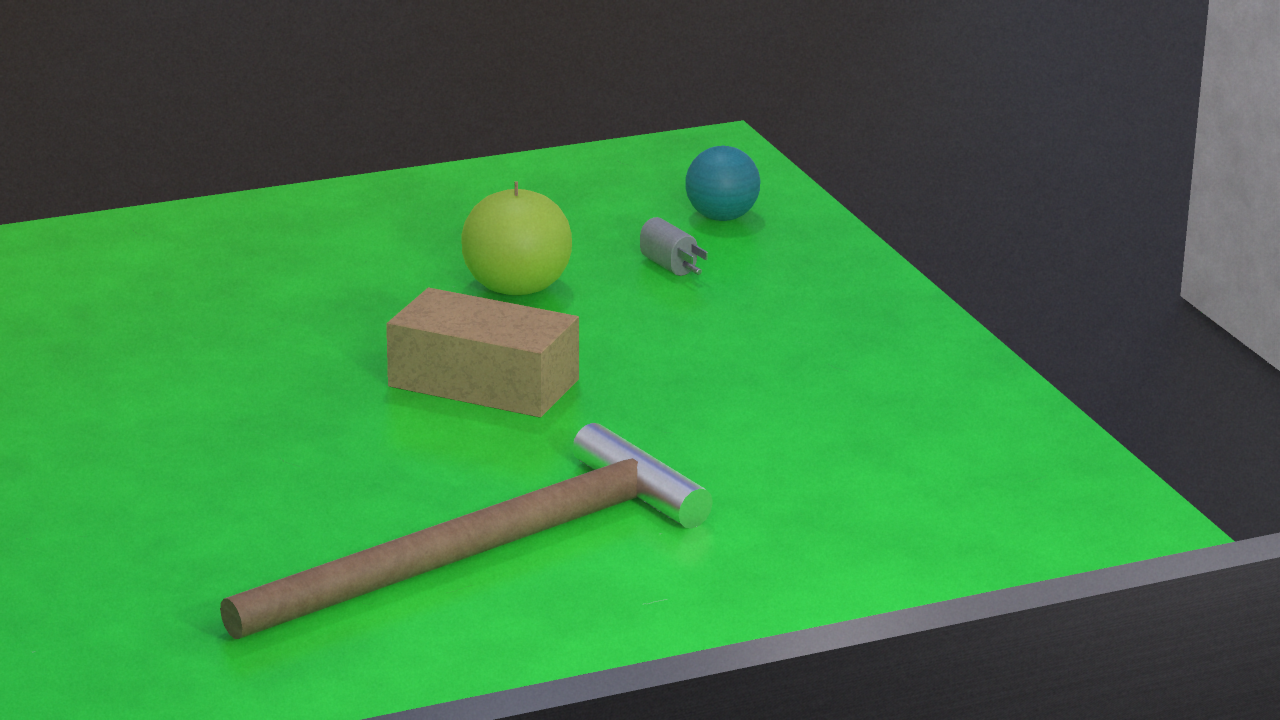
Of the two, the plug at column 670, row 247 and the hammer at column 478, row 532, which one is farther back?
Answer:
the plug
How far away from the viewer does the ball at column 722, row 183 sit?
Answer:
2.33 m
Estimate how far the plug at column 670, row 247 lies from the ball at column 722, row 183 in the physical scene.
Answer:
0.09 m
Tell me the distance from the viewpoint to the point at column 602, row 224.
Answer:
2.35 m
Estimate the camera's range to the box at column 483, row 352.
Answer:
2.06 m
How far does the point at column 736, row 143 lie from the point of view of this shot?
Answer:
2.50 m
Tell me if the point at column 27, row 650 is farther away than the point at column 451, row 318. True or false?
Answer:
false
